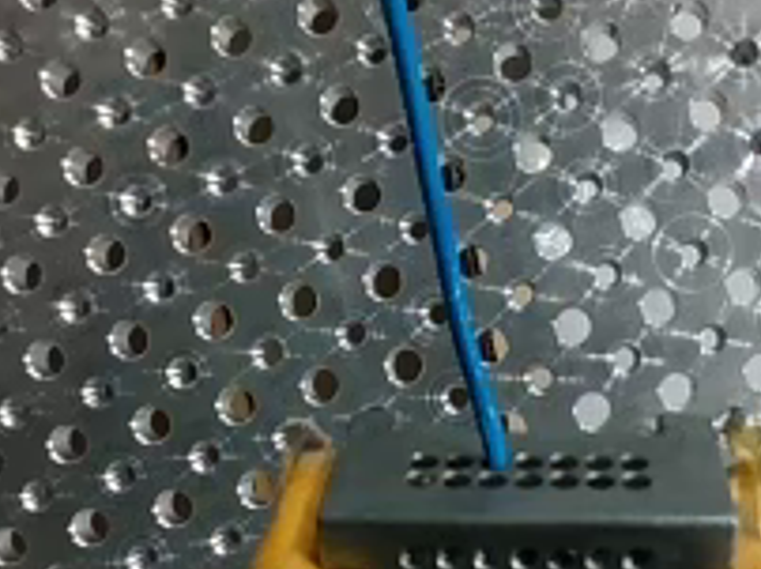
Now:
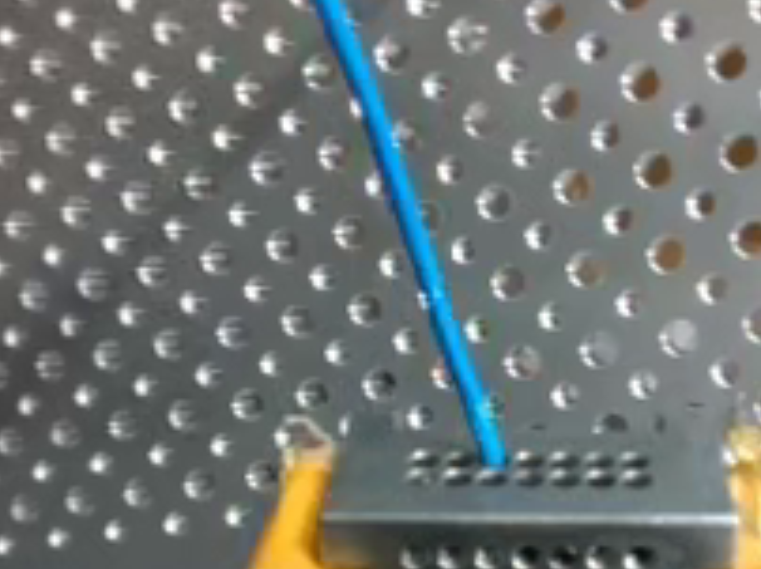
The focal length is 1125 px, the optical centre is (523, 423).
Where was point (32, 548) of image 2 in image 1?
out of view
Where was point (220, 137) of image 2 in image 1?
out of view
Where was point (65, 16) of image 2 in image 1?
out of view
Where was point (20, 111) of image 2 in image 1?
out of view
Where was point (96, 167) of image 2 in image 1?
out of view
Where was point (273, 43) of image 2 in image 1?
out of view
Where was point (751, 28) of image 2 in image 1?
out of view
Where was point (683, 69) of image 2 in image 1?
out of view
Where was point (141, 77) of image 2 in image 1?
out of view
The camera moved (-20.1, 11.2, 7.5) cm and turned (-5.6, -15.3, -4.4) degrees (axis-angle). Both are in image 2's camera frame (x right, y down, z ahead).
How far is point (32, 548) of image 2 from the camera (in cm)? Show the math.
In image 1: out of view, so can't triangulate
Estimated depth: about 33.5 cm
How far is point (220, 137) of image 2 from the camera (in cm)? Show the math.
In image 1: out of view, so can't triangulate
Estimated depth: about 29.6 cm
